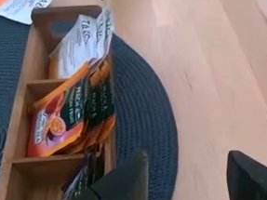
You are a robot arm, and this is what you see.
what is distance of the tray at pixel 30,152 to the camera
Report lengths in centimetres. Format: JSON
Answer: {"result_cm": 24.9}
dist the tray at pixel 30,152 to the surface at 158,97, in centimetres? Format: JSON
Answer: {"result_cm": 13.6}
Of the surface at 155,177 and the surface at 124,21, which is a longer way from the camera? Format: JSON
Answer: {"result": "surface at 124,21"}
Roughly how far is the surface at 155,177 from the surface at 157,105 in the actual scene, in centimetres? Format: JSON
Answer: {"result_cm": 7.9}
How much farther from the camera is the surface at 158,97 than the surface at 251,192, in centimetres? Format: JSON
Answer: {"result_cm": 23.9}
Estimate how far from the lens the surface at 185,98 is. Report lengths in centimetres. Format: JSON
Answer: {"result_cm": 31.7}
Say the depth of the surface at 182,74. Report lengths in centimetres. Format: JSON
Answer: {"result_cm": 33.7}
